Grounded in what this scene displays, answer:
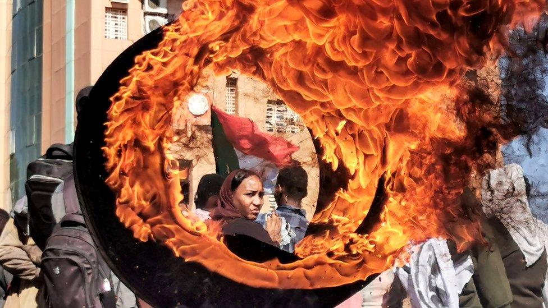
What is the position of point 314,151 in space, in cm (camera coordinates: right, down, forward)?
(21, -1, 533)

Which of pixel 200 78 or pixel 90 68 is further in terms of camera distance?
pixel 90 68

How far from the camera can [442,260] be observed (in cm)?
721

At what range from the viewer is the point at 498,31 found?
16.8ft

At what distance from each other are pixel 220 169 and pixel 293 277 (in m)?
0.80

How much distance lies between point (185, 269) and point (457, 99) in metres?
1.66

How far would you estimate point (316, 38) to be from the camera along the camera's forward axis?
4.97 metres

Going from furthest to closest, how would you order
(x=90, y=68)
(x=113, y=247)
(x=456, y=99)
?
1. (x=90, y=68)
2. (x=456, y=99)
3. (x=113, y=247)

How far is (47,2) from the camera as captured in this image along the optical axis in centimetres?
1352

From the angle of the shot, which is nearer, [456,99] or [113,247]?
[113,247]

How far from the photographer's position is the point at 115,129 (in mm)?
4535

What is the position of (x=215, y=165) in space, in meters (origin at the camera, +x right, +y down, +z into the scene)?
(-0.31, 0.06, 5.29)

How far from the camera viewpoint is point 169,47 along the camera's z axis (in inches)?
182

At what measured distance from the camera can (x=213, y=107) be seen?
5184 mm

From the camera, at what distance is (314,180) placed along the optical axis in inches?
212

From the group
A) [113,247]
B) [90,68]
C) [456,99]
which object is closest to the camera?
[113,247]

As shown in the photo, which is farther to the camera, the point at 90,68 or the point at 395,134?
the point at 90,68

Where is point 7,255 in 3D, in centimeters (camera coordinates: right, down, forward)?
(-186, 71, 710)

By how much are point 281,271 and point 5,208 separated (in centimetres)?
1064

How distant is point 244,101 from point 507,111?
1381 millimetres

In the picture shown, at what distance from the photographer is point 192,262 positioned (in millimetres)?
4668

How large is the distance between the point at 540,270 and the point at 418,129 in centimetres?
315

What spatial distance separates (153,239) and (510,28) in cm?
210
